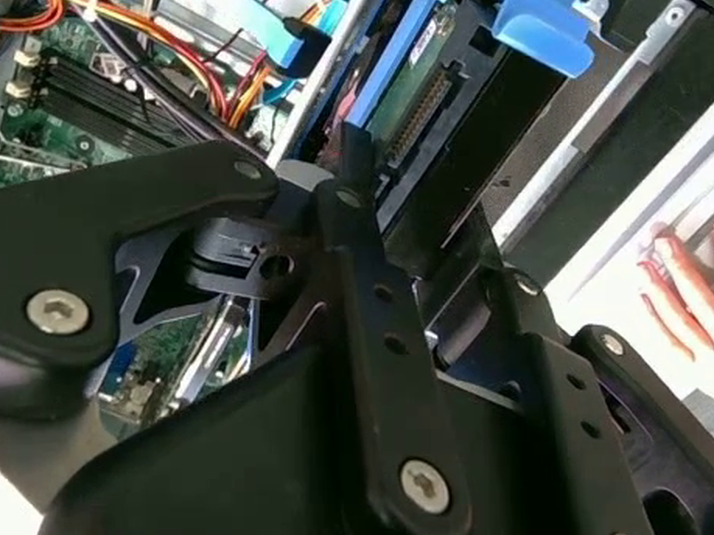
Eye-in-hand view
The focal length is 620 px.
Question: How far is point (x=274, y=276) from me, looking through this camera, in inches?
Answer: 4.4 in

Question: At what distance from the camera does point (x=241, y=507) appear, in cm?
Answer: 6.2 cm

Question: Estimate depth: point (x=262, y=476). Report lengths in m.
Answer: 0.065 m

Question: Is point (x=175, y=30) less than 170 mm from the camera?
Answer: No

